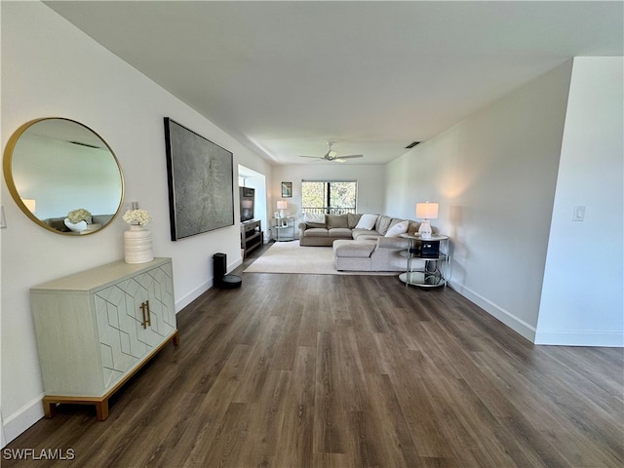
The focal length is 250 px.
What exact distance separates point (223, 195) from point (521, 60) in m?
3.66

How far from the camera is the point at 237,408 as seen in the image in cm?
154

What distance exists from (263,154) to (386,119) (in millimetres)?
3615

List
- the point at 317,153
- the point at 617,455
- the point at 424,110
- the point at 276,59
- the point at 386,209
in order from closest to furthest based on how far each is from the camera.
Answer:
the point at 617,455
the point at 276,59
the point at 424,110
the point at 317,153
the point at 386,209

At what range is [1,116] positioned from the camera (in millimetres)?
1257

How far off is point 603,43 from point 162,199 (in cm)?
379

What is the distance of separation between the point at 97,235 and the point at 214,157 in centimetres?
207

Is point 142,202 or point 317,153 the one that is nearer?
point 142,202

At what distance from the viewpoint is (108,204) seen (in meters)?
1.86

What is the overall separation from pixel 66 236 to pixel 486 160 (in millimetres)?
3977

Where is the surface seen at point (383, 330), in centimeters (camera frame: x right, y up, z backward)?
(71, -96, -249)

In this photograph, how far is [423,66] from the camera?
6.68ft

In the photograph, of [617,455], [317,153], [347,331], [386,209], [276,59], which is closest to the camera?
[617,455]

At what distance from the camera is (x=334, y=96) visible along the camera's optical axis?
8.62 ft

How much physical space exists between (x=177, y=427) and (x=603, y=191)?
3506 mm

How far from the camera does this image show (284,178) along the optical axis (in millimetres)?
8102

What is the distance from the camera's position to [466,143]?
3.36 metres

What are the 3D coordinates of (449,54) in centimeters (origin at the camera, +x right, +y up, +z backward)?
(103, 134, -185)

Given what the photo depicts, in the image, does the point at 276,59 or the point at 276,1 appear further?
the point at 276,59

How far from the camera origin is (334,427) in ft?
4.61

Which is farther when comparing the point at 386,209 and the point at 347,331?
the point at 386,209

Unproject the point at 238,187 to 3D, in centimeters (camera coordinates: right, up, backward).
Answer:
(-141, 89, -479)

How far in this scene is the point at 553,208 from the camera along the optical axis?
2.09 metres
